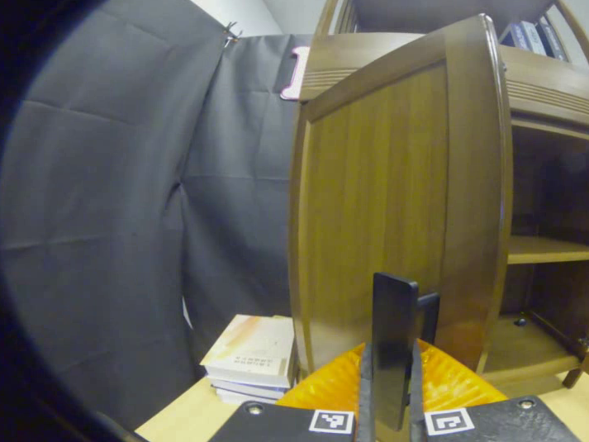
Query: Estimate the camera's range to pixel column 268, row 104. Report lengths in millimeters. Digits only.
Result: 1028
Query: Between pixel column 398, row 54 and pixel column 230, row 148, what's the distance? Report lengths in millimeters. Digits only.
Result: 941
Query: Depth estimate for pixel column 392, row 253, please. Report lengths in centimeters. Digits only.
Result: 17.0
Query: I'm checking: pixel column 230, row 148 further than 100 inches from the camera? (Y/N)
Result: N
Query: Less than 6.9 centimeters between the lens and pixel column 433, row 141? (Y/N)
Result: N
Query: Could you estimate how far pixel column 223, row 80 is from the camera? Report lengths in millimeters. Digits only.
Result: 1041
